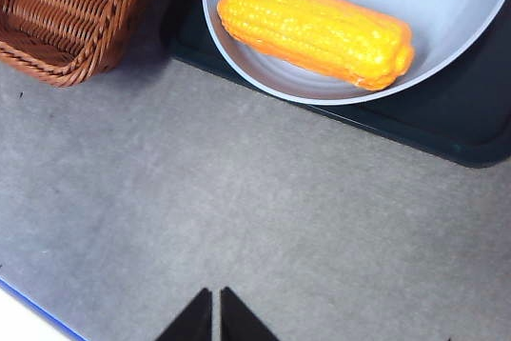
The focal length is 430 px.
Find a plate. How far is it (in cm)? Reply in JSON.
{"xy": [462, 8], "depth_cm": 26.9}
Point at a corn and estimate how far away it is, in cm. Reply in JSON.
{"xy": [316, 34], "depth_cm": 26.3}
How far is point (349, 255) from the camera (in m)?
0.280
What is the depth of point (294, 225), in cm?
29.5
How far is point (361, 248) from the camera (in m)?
0.279
